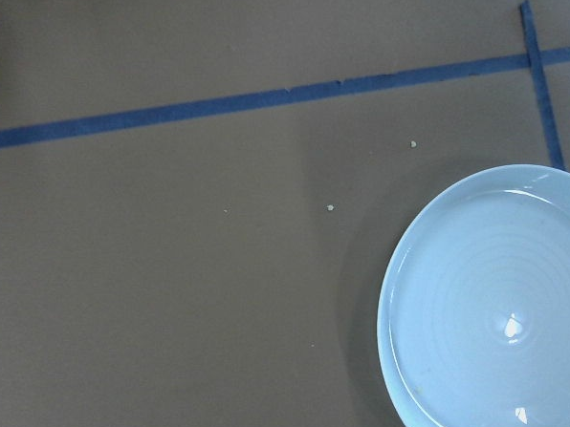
**What's the camera's distance to the plate near 493,308?**
0.274 m

